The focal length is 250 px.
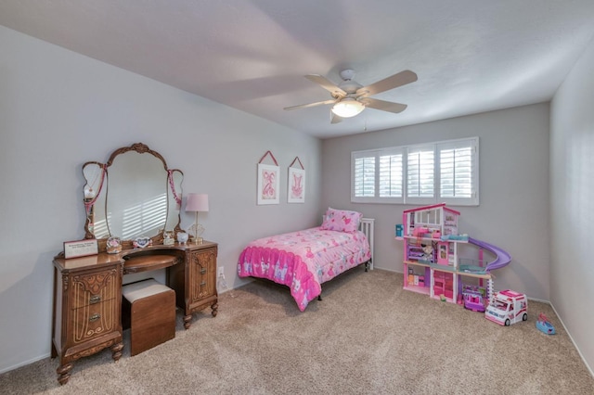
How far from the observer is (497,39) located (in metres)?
1.94

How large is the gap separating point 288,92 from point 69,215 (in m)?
2.46

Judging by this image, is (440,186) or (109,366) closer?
(109,366)

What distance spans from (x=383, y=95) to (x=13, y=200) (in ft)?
11.8

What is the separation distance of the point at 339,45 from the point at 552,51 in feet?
5.86

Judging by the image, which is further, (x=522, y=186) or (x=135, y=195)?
(x=522, y=186)

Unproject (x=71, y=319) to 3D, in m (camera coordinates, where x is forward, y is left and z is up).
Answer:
(1.80, 1.62, -0.88)

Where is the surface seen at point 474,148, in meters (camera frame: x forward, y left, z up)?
(3.65, -2.59, 0.71)

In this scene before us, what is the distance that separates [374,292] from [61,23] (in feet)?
13.6

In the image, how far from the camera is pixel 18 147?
6.37ft

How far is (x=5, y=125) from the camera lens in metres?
1.89

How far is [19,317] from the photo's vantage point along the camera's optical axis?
1954mm

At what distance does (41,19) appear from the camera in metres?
1.78

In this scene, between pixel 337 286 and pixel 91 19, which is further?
pixel 337 286

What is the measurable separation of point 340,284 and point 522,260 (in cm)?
245

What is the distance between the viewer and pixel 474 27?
71.1 inches

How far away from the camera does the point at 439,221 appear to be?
11.9 feet

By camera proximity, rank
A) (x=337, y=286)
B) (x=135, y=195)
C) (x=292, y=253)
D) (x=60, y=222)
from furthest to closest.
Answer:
(x=337, y=286)
(x=292, y=253)
(x=135, y=195)
(x=60, y=222)

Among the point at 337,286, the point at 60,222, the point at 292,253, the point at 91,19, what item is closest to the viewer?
the point at 91,19

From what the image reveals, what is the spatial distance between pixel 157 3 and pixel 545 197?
4553 millimetres

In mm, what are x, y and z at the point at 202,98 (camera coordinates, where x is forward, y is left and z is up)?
(3168, 1192, 1250)

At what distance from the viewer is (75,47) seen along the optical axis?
2.13 meters

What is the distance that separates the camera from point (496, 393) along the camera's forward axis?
169 cm
